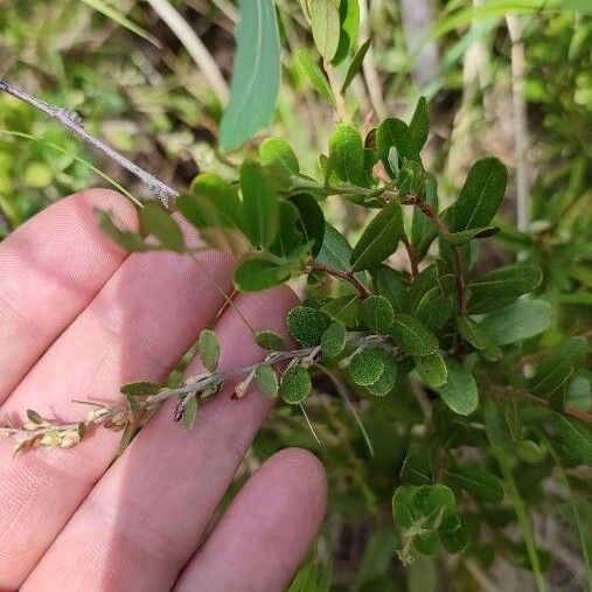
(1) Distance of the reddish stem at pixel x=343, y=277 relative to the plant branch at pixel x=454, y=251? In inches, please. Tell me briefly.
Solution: Roughly 0.9 inches.
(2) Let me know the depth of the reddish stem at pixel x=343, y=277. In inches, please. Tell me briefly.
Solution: About 8.6 inches from the camera.
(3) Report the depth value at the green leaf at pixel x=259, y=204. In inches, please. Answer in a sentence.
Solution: I'd say 7.3 inches.
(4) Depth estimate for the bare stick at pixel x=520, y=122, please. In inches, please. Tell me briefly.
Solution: Maybe 13.6 inches.
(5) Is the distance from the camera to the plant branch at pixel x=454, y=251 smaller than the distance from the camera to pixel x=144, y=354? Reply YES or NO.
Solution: YES.
